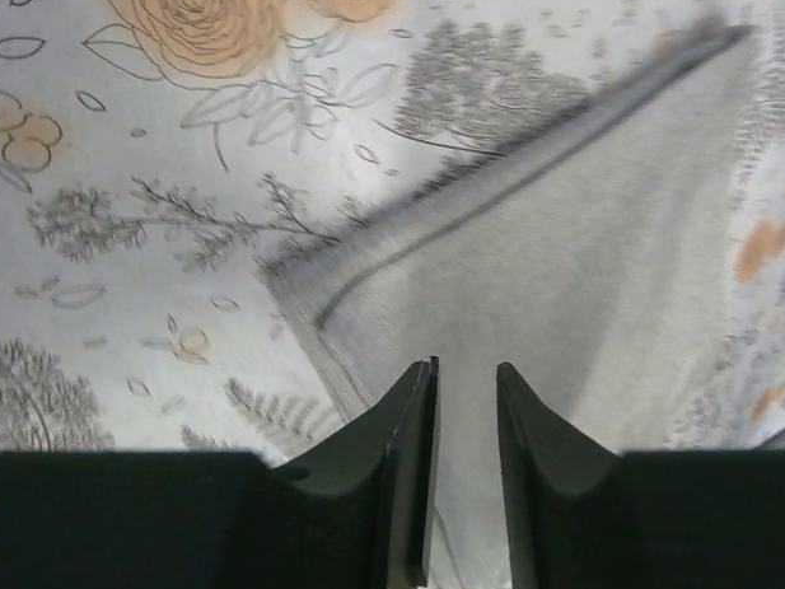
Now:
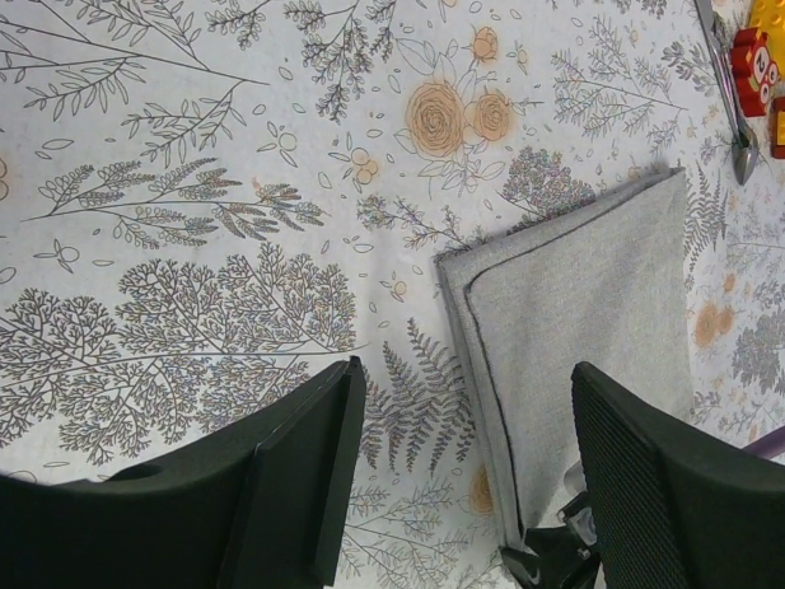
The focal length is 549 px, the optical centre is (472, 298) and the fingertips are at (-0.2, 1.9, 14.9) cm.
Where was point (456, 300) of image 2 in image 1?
[308, 341]
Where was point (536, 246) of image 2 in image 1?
[464, 215]
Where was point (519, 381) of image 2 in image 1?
[452, 409]
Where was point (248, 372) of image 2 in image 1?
out of view
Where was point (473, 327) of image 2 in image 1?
[342, 377]
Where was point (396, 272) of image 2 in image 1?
[176, 319]
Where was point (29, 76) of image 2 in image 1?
out of view
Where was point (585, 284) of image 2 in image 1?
[565, 248]
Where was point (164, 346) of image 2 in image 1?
out of view
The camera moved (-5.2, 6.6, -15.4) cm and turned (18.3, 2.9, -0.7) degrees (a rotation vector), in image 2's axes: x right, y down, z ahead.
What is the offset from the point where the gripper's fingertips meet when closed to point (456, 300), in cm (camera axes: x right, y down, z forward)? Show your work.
Same point in image 1: (308, 341)
Lens distortion: small
Corrected for the turn = (308, 341) rotated by (-18.3, -2.9, 0.7) degrees = (260, 529)
Shift in y = 529 − 300 = 229 px
Pixels from centre = 529 − 298 = 231 px
Depth = (focal length × move down − pixels from centre × move ahead) ÷ shift = (549 × 6.6 − 231 × (-15.4)) ÷ 229 = (3623.4 − (-3557.4)) ÷ 229 = 7180.8 ÷ 229 = 31.4 cm
Right of the camera = (x − centre x) × depth ÷ focal length = (456 − 472) × 31.4 ÷ 549 = -0.9 cm
Down from the camera = (y − centre y) × depth ÷ focal length = (300 − 298) × 31.4 ÷ 549 = 0.1 cm
Offset = (right, down, depth) − fingertips = (-0.9, 0.1, 31.4) − (-0.2, 1.9, 14.9) = (-0.7, -1.8, 16.5) cm
Would closing now pinch that exact spot? no
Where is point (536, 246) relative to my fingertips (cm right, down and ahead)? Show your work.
Same point in image 1: (464, 215)
Lens distortion: small
Corrected for the turn = (464, 215) rotated by (-18.3, -2.9, 0.7) degrees = (436, 392)
Shift in y = 392 − 246 = 146 px
Pixels from centre = 392 − 298 = 94 px
Depth = (focal length × move down − pixels from centre × move ahead) ÷ shift = (549 × 6.6 − 94 × (-15.4)) ÷ 146 = (3623.4 − (-1447.6)) ÷ 146 = 5071 ÷ 146 = 34.7 cm
Right of the camera = (x − centre x) × depth ÷ focal length = (536 − 472) × 34.7 ÷ 549 = 4.0 cm
Down from the camera = (y − centre y) × depth ÷ focal length = (246 − 298) × 34.7 ÷ 549 = -3.3 cm
Offset = (right, down, depth) − fingertips = (4.0, -3.3, 34.7) − (-0.2, 1.9, 14.9) = (4.2, -5.2, 19.8) cm
Would closing now pinch that exact spot? no
